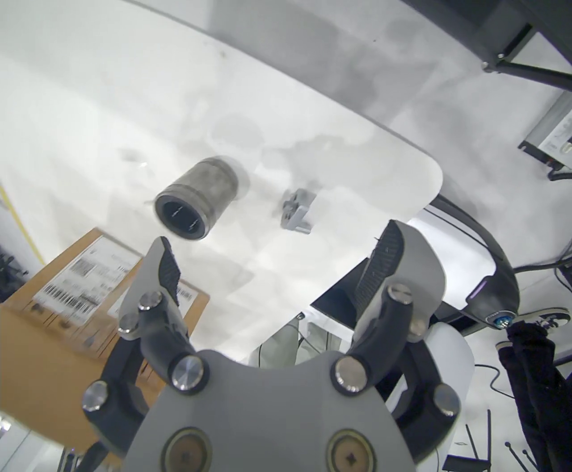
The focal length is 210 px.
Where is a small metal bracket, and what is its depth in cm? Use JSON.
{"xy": [296, 207], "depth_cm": 20.0}
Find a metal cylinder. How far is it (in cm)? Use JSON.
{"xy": [189, 207], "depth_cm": 16.6}
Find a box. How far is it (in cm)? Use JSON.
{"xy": [58, 325], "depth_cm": 25.7}
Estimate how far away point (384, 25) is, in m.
0.51
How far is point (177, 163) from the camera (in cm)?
23.0
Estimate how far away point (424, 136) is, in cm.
63.5
